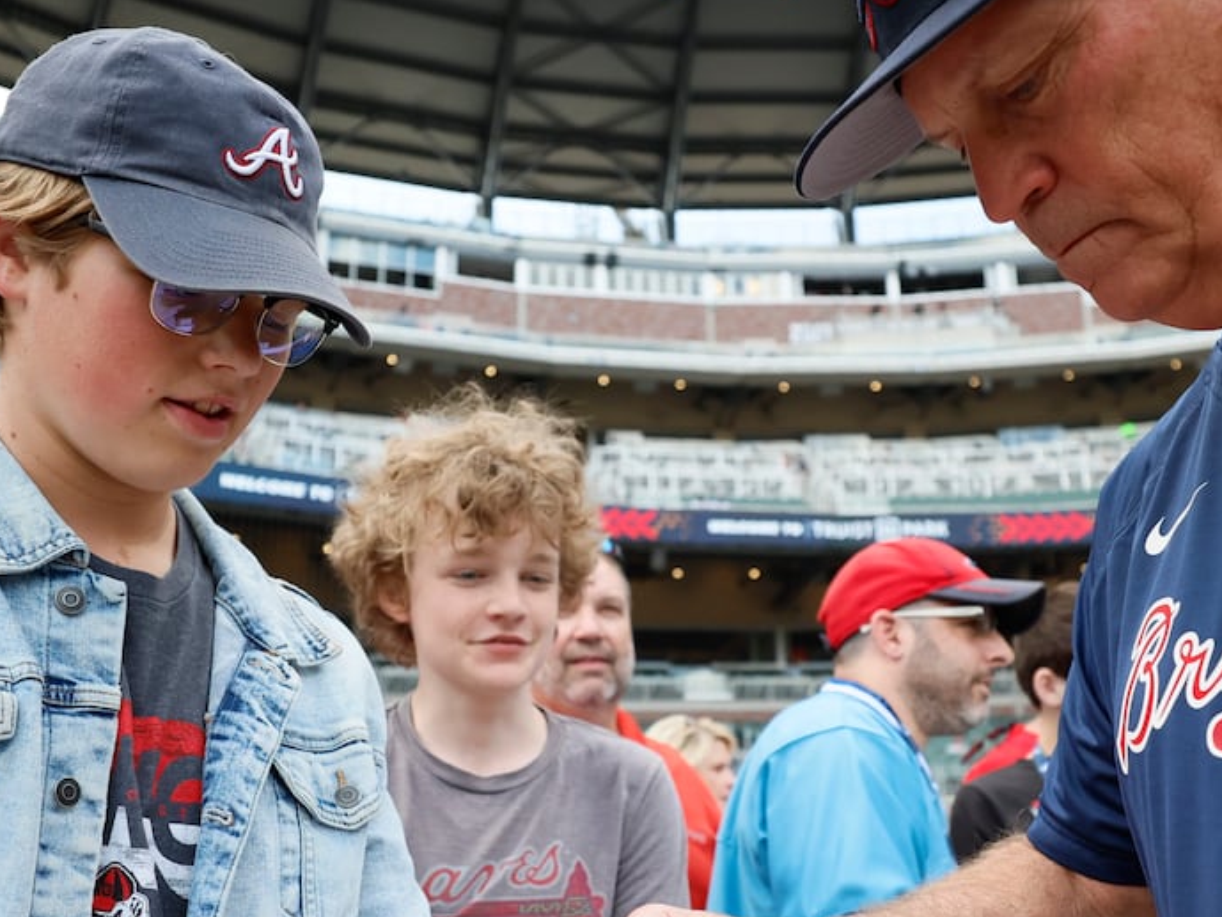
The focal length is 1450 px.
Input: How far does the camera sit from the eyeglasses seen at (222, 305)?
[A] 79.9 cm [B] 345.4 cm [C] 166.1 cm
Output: A
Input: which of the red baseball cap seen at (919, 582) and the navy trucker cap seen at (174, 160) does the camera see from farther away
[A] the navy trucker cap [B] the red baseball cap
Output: B
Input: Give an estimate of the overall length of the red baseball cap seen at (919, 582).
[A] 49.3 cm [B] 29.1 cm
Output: B
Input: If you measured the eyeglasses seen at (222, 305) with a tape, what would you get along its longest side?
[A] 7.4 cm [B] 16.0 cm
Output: B
